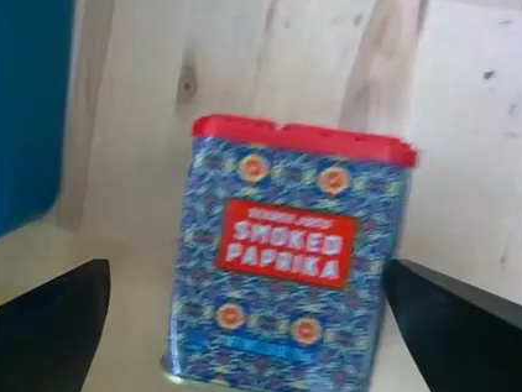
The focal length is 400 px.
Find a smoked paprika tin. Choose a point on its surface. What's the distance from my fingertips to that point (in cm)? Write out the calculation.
Where the fingertips would meet: pixel (252, 275), depth ≈ 11.0 cm
Smoked paprika tin: pixel (298, 187), depth ≈ 11.0 cm
Forward = object depth - fingertip depth = 11.0 - 11.0 = 0.0 cm
Right of the fingertips ≈ 1.3 cm
Down from the fingertips ≈ -2.4 cm
Total distance = √(forward² + right² + down²) = √(0.0² + 1.3² + (-2.4)²) = 2.7 cm
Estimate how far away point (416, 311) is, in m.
0.09
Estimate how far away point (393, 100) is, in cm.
15.1
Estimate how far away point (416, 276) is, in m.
0.09
